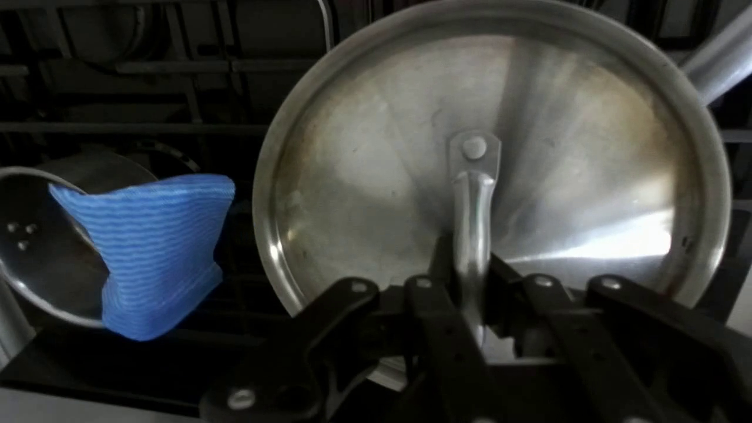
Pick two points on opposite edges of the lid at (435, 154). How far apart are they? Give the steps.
Real size ≈ 18.8 cm
Opposite edges: (259, 158), (722, 149)
Size in pixels = √((722 − 259)² + (158 − 149)²) = 463 px
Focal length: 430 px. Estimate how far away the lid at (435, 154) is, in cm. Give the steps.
Distance from the camera = focal length × real size / size in pixels = 430 × 18.8 / 463 = 17.5 cm
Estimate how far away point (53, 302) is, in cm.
39.3
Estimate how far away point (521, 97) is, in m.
0.174
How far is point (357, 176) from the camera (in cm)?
20.1
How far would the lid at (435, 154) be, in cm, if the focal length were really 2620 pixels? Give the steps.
Distance from the camera = focal length × real size / size in pixels = 2620 × 18.8 / 463 = 106.4 cm
